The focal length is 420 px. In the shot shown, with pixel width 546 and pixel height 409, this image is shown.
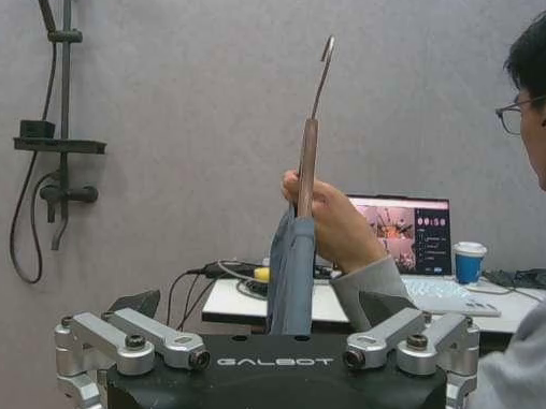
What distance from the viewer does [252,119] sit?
55.94 inches

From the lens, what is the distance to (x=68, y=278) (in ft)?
4.813

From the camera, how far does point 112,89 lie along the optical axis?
1.411m

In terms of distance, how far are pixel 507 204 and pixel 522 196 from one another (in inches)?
2.07

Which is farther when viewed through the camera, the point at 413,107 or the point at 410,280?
the point at 413,107

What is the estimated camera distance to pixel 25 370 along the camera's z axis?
1.496 meters

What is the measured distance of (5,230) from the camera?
1.451 m

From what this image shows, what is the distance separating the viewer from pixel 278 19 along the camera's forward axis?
139.2 centimetres

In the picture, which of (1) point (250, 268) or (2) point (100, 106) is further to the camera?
(2) point (100, 106)

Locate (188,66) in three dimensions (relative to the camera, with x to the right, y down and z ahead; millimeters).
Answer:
(-285, -468, 1405)

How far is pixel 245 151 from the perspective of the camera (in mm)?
1430

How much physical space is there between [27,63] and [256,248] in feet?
3.367

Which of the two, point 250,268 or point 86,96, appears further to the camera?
point 86,96

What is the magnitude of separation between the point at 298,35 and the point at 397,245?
2.438ft

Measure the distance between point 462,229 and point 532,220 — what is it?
0.223m

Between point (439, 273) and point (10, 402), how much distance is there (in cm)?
158.0

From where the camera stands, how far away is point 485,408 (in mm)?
457

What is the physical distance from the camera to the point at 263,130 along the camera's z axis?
1424 mm

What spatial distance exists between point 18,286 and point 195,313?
66.0 centimetres

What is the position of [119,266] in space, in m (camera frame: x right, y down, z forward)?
(-0.543, 0.222, 1.464)

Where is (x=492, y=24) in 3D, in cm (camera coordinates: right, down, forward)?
(70.1, -57.8, 139.4)
